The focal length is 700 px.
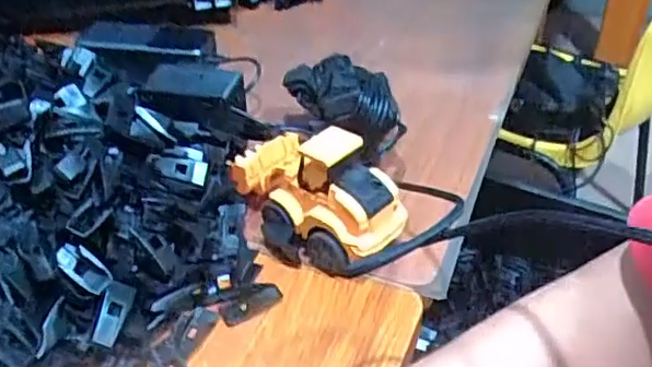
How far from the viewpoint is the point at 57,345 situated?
426 mm

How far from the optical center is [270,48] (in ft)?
2.688

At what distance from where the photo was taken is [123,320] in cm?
42.4

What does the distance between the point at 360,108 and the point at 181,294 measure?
0.716ft

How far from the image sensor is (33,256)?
1.456 ft

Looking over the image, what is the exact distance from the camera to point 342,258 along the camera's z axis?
47.6 centimetres

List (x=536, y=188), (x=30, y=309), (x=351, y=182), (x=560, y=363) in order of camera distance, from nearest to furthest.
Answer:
(x=560, y=363), (x=30, y=309), (x=351, y=182), (x=536, y=188)

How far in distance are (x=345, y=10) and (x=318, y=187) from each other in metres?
0.476

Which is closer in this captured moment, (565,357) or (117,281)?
(565,357)

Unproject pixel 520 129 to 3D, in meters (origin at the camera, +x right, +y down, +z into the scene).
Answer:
(0.315, -0.088, 1.133)

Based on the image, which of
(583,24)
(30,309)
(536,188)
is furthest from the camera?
(583,24)

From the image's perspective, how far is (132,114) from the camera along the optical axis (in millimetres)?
520

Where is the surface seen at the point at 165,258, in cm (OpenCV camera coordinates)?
(-10.6, 5.0, 46.1)

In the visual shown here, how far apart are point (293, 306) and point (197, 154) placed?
142 mm

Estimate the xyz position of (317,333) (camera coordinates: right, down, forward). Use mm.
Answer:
(-5, 97, 452)

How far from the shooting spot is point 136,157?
1.659 ft

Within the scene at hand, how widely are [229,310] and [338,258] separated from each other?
0.082m

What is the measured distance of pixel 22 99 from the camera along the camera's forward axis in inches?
18.68

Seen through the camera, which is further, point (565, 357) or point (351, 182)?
point (351, 182)

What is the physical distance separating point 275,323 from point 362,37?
1.536 feet

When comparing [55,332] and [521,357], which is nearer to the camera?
[521,357]

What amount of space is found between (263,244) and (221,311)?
7.2cm

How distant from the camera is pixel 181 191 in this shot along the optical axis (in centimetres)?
50.9
